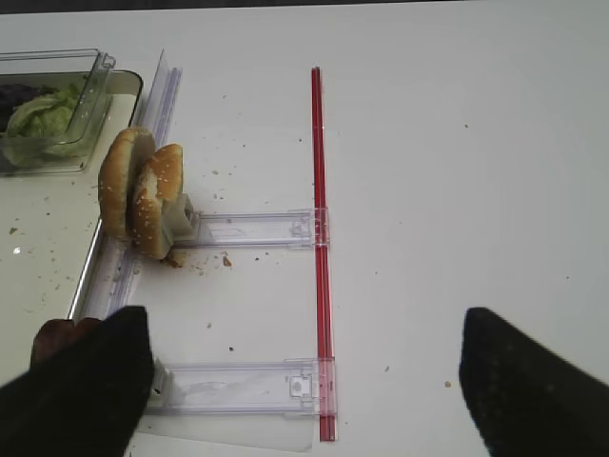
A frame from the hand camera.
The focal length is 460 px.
Query: Report fingertip-to-patties at x=57, y=335 range. (in centimeters)
Result: 22.2cm
